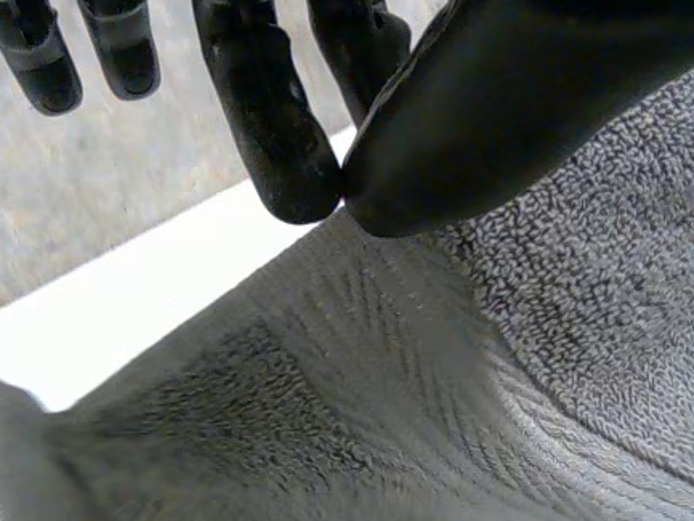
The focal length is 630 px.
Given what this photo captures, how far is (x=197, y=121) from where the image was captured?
2.009ft

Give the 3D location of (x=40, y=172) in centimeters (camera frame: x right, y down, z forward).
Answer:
(-27.3, -7.9, 55.0)

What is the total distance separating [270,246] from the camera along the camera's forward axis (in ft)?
1.546

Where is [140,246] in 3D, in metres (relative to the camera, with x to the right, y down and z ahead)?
(-0.192, -0.013, 0.575)

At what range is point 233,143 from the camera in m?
0.634

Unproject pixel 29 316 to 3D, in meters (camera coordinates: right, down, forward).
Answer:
(-0.262, 0.046, 0.506)

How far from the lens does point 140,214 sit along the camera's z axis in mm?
601

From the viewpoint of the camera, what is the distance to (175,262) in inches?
19.91

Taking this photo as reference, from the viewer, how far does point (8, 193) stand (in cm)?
53.9

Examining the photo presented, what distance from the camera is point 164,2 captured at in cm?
57.5

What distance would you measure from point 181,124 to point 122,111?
0.187 feet

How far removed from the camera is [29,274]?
22.08 inches

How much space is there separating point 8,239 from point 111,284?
0.395 ft

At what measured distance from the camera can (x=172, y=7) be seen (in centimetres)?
57.9

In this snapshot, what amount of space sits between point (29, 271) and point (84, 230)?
2.41 inches
